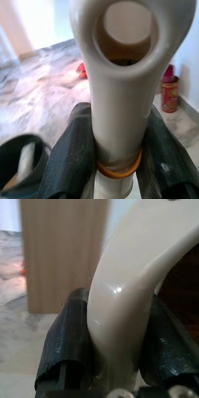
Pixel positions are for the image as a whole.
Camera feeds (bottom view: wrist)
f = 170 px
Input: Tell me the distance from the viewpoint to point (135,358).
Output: Around 0.065 m.
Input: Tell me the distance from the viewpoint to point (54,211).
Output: Around 0.807 m.
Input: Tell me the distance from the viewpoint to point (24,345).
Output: Around 0.916 m.
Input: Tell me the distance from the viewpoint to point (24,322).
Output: Around 1.073 m.
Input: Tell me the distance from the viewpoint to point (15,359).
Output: Around 0.847 m.
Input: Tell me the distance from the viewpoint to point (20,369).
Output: Around 0.814 m.
